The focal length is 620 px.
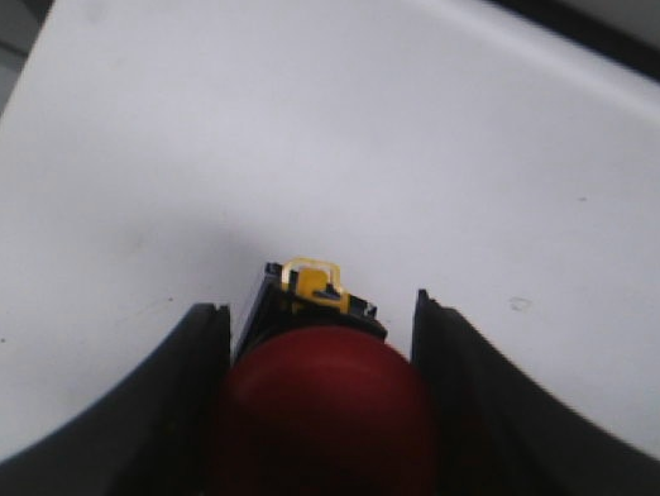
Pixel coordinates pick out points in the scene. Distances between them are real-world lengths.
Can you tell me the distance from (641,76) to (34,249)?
0.262 meters

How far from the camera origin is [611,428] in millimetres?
271

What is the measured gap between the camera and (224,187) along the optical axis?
248 mm

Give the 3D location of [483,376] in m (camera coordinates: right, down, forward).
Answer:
(0.021, 0.017, 0.087)

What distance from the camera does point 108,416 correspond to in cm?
7.5

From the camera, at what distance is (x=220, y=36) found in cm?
24.7

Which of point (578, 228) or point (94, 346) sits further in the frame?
point (578, 228)

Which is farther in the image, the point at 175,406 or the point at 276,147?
the point at 276,147

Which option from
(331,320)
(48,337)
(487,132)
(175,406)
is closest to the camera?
(175,406)

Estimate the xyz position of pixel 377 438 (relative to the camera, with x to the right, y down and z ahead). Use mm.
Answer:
(7, 30, 101)

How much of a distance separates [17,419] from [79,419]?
0.189 m

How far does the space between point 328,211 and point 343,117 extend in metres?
0.040

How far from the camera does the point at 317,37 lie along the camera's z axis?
25.3 cm

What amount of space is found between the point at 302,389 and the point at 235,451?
1.4 centimetres

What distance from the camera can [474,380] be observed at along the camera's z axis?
0.282 feet

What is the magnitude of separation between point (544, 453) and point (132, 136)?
0.212m

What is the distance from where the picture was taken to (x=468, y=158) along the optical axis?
0.263 metres

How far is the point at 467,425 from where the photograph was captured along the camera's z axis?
0.088 meters

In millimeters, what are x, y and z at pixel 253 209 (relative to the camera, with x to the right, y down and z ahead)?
(-31, -16, 250)

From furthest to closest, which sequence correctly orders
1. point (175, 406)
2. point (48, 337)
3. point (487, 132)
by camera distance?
point (487, 132)
point (48, 337)
point (175, 406)

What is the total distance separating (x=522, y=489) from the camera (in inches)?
2.60

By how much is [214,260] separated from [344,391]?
6.08 inches

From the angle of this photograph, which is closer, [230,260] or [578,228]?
[230,260]
